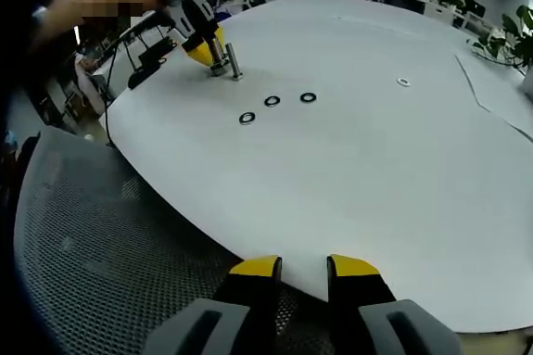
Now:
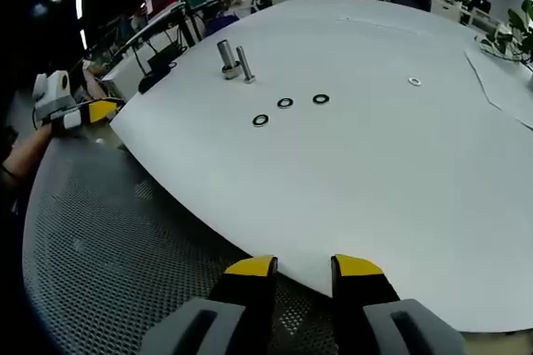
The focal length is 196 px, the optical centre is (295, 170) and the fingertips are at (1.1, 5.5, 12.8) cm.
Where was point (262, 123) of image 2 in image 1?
[248, 121]
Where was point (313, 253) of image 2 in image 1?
[308, 254]
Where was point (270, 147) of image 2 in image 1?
[258, 146]
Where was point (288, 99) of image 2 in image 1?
[275, 97]
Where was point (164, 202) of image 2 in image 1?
[152, 202]
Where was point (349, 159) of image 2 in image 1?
[338, 159]
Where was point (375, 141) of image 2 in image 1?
[364, 141]
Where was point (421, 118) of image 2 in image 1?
[410, 119]
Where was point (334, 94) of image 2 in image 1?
[322, 92]
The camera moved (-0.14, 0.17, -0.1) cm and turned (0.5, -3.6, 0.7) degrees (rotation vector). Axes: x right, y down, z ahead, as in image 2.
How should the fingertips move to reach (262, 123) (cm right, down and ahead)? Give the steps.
Match in image 1: (248, 121)
Lens distortion: small
Corrected for the turn = (248, 121) rotated by (-0.5, 3.6, -0.7) degrees = (260, 124)
Disparity in x = 260 - 262 = -2 px, too small to triangulate
Estimated depth ≈ 21.5 cm
Right of the camera ≈ -3.8 cm
Down from the camera ≈ -5.3 cm
From the fingertips = (right, down, depth) - fingertips = (-3.8, -5.3, 21.5) - (1.1, 5.5, 12.8) = (-4.9, -10.8, 8.7) cm
Would closing now pinch that exact spot? no
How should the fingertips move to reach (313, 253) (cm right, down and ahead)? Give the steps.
Match in image 1: (308, 254)
Lens distortion: small
Corrected for the turn = (308, 254) rotated by (-0.5, 3.6, -0.7) degrees = (322, 256)
Disparity in x = 322 - 313 = 9 px, too small to triangulate
Estimated depth ≈ 13.3 cm
Right of the camera ≈ 1.3 cm
Down from the camera ≈ 6.1 cm
From the fingertips = (right, down, depth) - fingertips = (1.3, 6.1, 13.3) - (1.1, 5.5, 12.8) = (0.2, 0.6, 0.5) cm
Would closing now pinch that exact spot? maybe
